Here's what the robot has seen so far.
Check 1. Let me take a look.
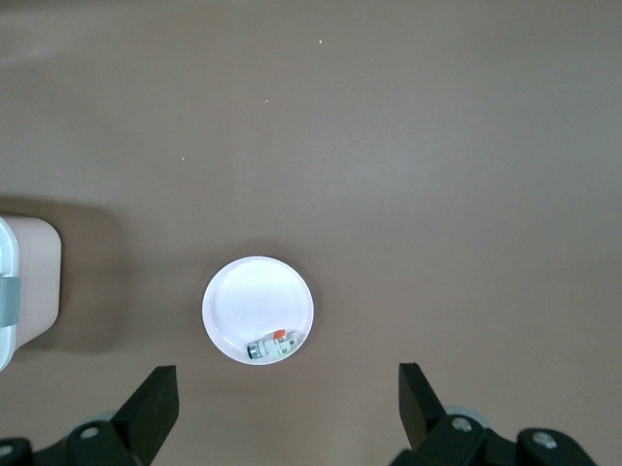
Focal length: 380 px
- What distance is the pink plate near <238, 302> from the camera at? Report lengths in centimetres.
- roughly 63.5 cm
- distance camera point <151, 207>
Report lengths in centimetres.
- roughly 62.5 cm
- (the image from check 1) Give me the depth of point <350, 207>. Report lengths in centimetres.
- roughly 62.5 cm
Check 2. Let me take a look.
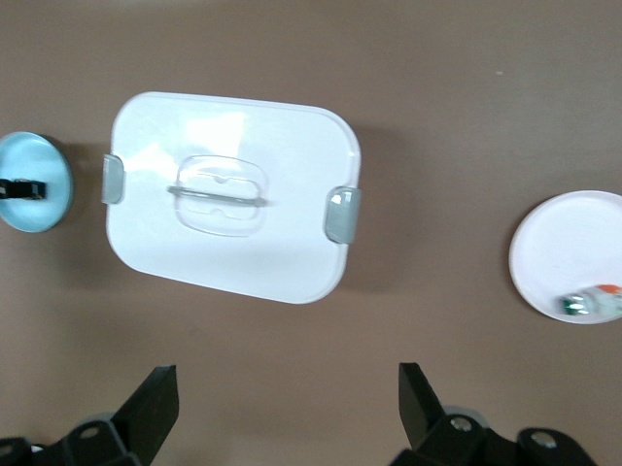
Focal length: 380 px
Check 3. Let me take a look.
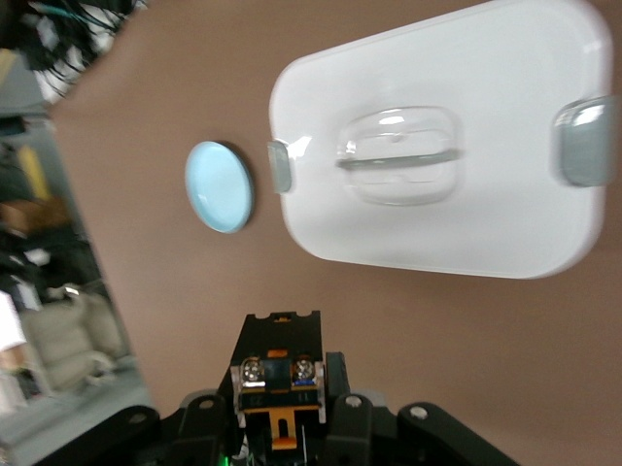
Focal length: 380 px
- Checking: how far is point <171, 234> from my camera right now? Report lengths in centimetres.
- roughly 94.4 cm
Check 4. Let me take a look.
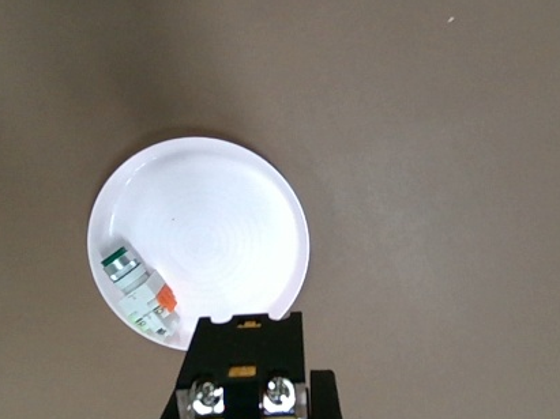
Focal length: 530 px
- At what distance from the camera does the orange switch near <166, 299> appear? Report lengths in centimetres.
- roughly 44.2 cm
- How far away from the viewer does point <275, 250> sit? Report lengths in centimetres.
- roughly 45.5 cm
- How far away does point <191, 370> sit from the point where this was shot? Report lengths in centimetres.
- roughly 12.6 cm
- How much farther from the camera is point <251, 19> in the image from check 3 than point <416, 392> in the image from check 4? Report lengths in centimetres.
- 14.2 cm
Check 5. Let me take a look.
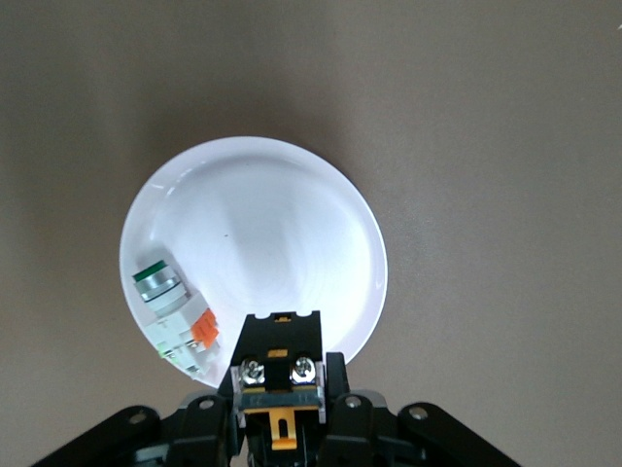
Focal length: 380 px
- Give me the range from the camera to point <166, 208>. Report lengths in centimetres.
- roughly 26.2 cm
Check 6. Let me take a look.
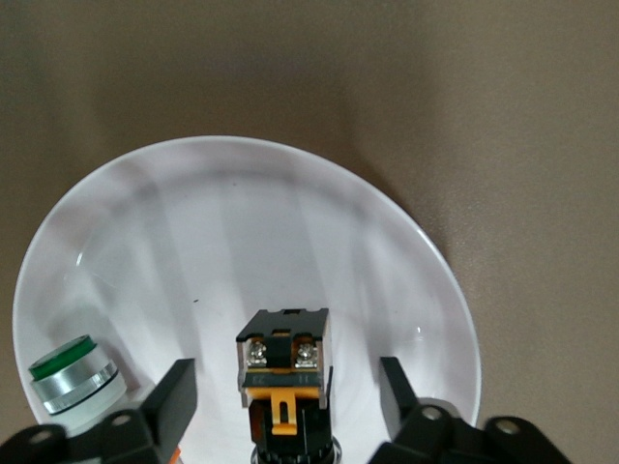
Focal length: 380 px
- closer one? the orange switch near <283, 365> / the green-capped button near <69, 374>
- the orange switch
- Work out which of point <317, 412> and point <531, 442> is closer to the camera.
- point <531, 442>
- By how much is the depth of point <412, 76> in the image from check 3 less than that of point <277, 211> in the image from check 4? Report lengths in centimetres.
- 9.6 cm
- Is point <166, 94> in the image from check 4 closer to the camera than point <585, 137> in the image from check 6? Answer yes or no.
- no
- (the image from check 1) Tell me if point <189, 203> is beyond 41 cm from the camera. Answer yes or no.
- yes
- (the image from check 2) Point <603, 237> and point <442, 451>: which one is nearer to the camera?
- point <442, 451>
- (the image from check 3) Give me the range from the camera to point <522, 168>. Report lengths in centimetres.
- roughly 31.8 cm
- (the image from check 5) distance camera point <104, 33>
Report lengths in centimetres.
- roughly 24.6 cm
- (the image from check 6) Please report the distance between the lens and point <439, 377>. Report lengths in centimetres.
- roughly 14.6 cm
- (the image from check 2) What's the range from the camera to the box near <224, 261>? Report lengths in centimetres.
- roughly 48.2 cm
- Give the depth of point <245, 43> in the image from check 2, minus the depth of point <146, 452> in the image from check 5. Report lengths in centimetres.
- 49.4 cm
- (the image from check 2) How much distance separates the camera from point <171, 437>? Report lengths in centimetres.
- roughly 71.4 cm
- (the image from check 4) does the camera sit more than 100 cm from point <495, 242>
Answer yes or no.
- no
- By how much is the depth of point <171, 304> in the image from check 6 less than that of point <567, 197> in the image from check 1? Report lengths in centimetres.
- 46.4 cm
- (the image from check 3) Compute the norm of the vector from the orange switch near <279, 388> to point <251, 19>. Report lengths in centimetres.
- roughly 66.0 cm
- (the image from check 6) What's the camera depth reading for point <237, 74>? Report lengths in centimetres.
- roughly 13.7 cm
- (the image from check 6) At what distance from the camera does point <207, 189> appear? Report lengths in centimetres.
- roughly 14.3 cm
